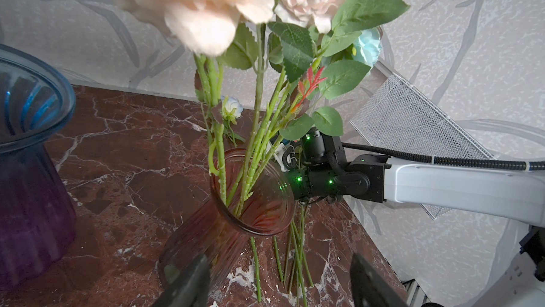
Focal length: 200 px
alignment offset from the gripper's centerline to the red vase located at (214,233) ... left by 3 inches and down by 4 inches
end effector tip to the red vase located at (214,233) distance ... 6 inches
